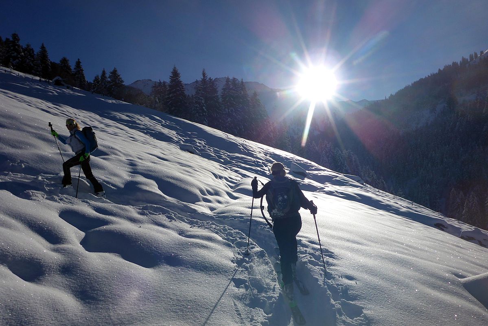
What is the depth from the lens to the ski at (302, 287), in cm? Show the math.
Edge pixels: (294, 277), (307, 295)
True size across the line of sight ~ 33.3 cm
Size in the image = sqrt((307 - 294)**2 + (295 - 277)**2) = 22 px
Focal length ~ 210 px
Distance from the camera = focal length * true size / size in the image = 210 * 33.3 / 22 = 317.9 cm
